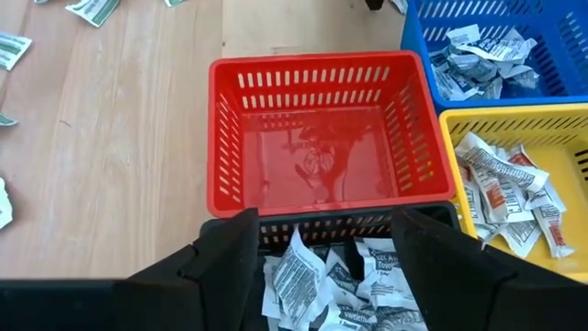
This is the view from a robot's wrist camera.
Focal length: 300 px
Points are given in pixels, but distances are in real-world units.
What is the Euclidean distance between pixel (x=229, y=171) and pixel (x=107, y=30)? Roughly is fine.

Approx. 21 centimeters.

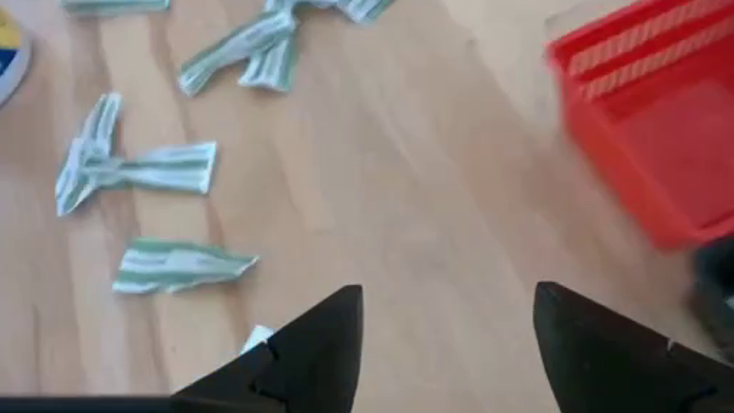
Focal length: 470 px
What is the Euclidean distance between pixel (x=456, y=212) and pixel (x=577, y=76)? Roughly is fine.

Approx. 9 centimeters.

